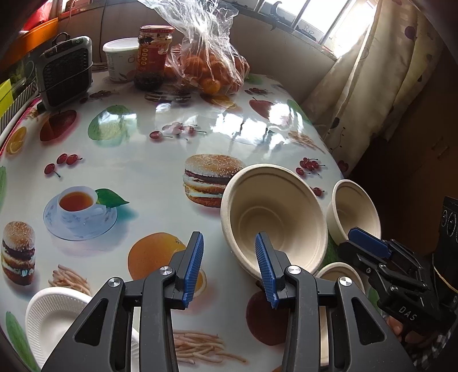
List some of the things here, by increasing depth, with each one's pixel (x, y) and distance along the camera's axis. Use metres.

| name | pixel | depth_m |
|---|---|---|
| orange fruit | [153, 251] | 0.159 |
| beige paper bowl | [332, 271] | 0.168 |
| beige paper bowl | [271, 199] | 0.214 |
| beige paper bowl | [350, 207] | 0.262 |
| orange fruit | [193, 65] | 0.284 |
| orange fruit | [169, 73] | 0.295 |
| orange fruit | [220, 72] | 0.299 |
| orange fruit | [210, 86] | 0.309 |
| orange fruit | [234, 87] | 0.336 |
| orange fruit | [239, 66] | 0.337 |

